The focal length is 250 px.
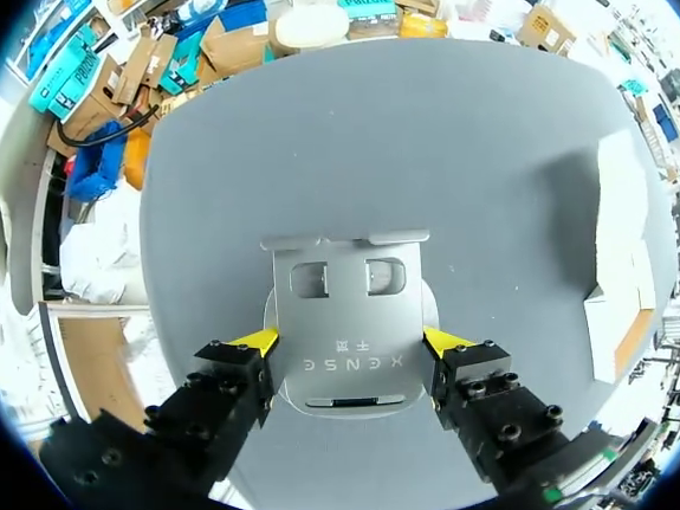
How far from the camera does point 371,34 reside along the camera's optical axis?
1152 millimetres

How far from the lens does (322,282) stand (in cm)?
9.9

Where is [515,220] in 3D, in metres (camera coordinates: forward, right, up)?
(0.218, 0.187, 0.034)

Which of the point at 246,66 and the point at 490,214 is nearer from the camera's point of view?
the point at 490,214

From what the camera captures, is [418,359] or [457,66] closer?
[418,359]

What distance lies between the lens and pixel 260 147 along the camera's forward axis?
0.242 metres

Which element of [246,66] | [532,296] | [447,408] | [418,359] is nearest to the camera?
[447,408]

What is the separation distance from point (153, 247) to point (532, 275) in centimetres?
42.5

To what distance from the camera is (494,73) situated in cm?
24.6

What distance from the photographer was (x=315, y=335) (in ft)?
0.315

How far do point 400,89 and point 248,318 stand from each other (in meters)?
0.303

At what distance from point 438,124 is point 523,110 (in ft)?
0.516

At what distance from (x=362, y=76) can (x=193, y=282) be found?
306mm

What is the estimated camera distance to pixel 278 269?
0.323ft

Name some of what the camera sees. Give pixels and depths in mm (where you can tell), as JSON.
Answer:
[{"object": "box", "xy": [623, 278]}, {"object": "grey metal phone stand", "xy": [345, 304], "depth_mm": 95}]

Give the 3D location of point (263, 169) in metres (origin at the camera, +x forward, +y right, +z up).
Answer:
(0.237, -0.080, 0.086)

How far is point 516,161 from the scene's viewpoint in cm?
22.7

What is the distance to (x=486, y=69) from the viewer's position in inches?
9.75
